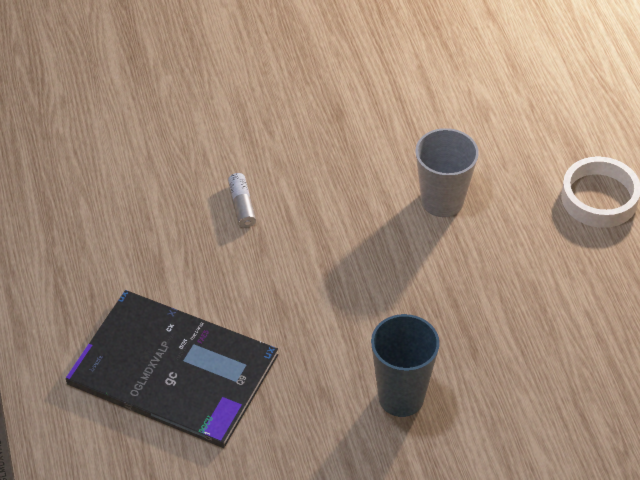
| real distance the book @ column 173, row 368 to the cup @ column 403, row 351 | 0.25 m |
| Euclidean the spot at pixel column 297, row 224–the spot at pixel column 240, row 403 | 0.27 m |
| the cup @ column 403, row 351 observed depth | 1.67 m |
